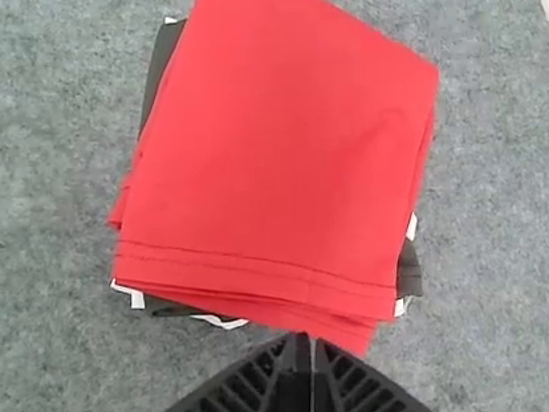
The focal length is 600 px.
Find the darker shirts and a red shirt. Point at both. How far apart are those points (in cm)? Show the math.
Darker shirts: at (162, 82), depth ≈ 29.2 cm
Red shirt: at (281, 187), depth ≈ 29.6 cm
Gap across the image ≈ 7.6 cm
Depth gap = 29.6 - 29.2 = 0.4 cm
Total distance = sqrt(gap across the image^2 + depth gap^2) = sqrt(7.6^2 + 0.4^2) = 7.6 cm
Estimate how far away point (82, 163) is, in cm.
32.1
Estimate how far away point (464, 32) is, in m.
0.445
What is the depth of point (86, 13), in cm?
33.8
